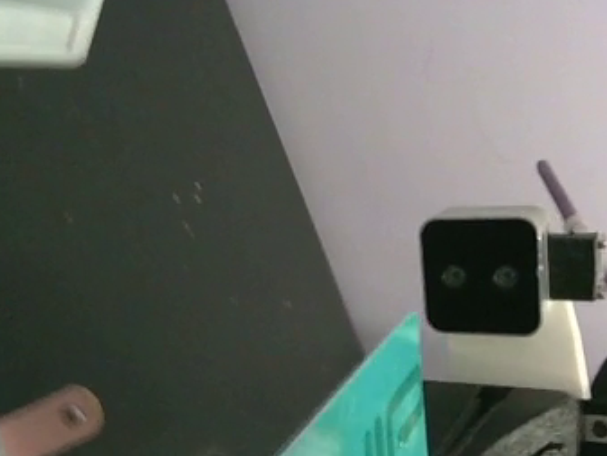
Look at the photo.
Q: What is the depth value of the point at column 60, row 202? Answer in a sentence.
A: Its depth is about 41.0 centimetres.
Q: Depth of the point at column 276, row 368 from the viewer? Tell me briefly.
A: Somewhere near 55.3 centimetres.
Q: camera to the point at column 265, row 447 distance pls
Tell me briefly.
A: Close to 49.2 centimetres.
